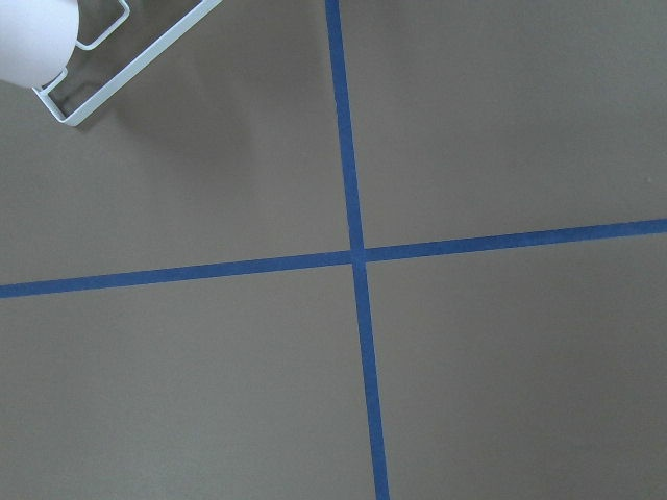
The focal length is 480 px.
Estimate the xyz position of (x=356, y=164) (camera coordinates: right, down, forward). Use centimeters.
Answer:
(1.7, -6.4, 35.1)

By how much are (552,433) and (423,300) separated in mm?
134

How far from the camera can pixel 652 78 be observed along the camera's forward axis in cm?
33.1

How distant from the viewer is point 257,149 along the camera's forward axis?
0.356 meters

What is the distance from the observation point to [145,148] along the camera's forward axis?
1.191 ft

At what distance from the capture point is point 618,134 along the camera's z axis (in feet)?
1.099

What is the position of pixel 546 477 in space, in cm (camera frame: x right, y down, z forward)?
(15.4, 16.4, 35.1)

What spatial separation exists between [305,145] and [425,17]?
0.123 meters

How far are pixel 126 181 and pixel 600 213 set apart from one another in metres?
0.345

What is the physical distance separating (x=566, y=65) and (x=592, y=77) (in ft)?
0.065

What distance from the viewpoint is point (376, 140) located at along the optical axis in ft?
1.144

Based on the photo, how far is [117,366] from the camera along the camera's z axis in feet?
1.227

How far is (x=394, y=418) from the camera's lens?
358 mm

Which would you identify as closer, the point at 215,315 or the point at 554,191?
the point at 554,191

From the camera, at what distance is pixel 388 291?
13.93 inches

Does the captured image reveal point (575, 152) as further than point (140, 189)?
No

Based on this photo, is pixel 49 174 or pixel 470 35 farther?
pixel 49 174

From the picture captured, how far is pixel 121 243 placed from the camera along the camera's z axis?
1.209 ft

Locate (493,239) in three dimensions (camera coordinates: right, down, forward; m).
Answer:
(0.114, -0.010, 0.346)

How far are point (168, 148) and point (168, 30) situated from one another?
0.275 feet

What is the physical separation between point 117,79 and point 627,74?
0.363m
